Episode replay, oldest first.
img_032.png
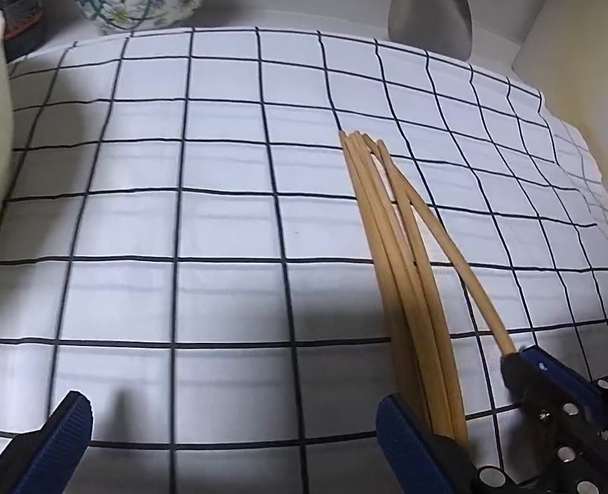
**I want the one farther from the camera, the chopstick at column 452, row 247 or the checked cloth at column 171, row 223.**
chopstick

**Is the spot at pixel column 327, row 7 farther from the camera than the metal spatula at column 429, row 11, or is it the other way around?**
spot at pixel column 327, row 7

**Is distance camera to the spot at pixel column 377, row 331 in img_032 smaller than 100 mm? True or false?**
False.

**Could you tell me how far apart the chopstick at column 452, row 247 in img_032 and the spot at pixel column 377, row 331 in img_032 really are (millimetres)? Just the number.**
73

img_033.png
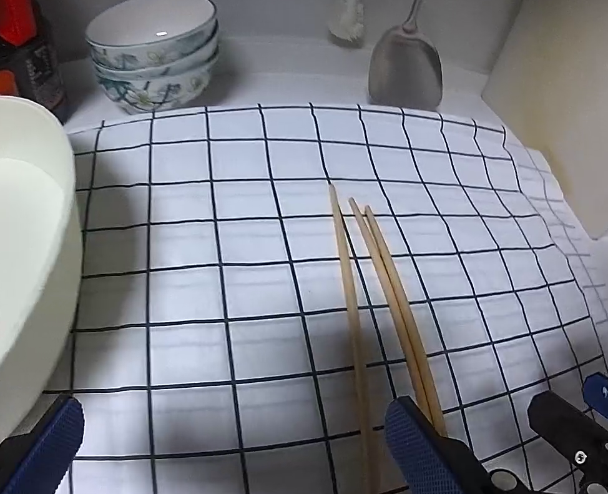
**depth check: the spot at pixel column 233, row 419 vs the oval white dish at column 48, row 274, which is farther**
spot at pixel column 233, row 419

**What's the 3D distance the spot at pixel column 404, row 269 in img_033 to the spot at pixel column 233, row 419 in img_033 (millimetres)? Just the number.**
160

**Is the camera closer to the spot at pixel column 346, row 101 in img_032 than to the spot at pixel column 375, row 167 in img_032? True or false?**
False.

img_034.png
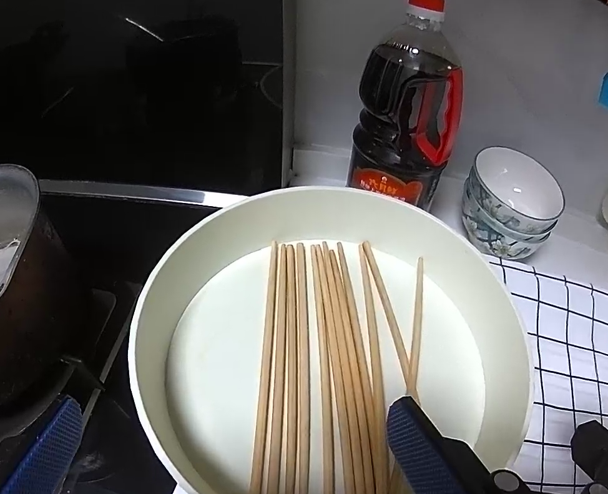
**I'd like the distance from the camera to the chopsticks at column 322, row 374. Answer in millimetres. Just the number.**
279

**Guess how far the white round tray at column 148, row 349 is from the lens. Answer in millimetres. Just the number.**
244

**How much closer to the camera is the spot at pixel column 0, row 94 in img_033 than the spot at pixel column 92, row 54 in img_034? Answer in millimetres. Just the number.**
95

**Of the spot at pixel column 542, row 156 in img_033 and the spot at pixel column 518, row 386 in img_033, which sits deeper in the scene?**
spot at pixel column 542, row 156 in img_033

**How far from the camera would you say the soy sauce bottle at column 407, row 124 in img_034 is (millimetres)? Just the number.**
333

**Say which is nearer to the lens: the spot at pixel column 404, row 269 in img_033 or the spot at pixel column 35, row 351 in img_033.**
spot at pixel column 35, row 351 in img_033

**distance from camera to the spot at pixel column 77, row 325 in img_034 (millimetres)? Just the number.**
254

